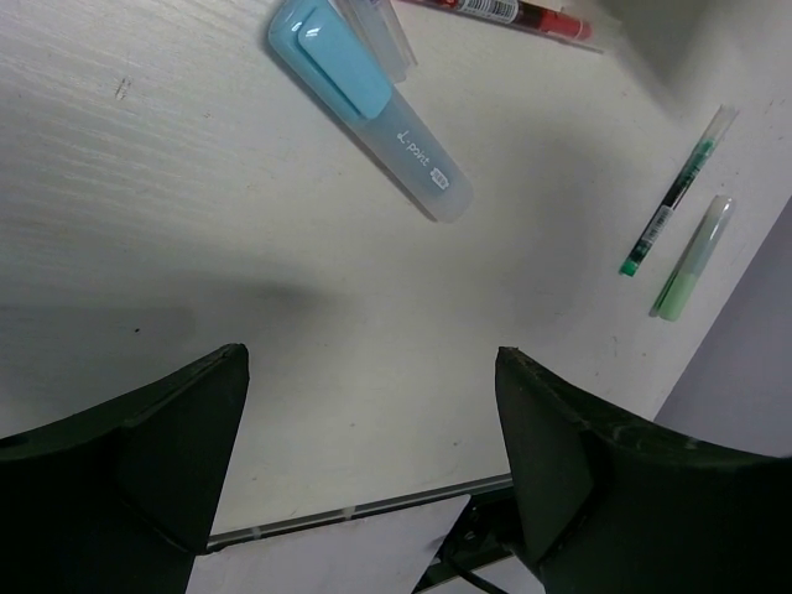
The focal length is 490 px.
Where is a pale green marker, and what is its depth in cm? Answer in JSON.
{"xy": [672, 300], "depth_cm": 44.0}
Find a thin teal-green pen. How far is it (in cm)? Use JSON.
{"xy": [713, 135], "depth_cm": 35.7}
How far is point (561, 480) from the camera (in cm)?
9.2
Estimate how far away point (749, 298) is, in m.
0.589
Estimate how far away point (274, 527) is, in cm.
28.1
